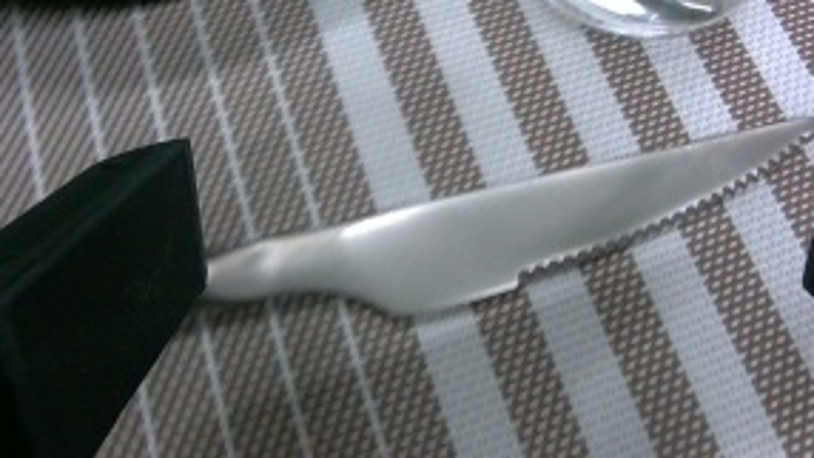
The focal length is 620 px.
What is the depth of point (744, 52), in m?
0.141
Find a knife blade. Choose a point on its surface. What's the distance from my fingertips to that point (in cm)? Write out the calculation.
Where the fingertips would meet: pixel (503, 180), depth ≈ 11.2 cm
Knife blade: pixel (445, 251), depth ≈ 11.8 cm
Ahead = object depth − fingertip depth = 11.8 − 11.2 = 0.6 cm
Right of the fingertips ≈ -1.0 cm
Down from the fingertips ≈ 1.4 cm
Total distance = √(ahead² + right² + down²) = √(0.6² + (-1.0)² + 1.4²) = 1.8 cm
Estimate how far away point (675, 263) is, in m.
0.123
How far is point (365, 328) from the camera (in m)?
0.117
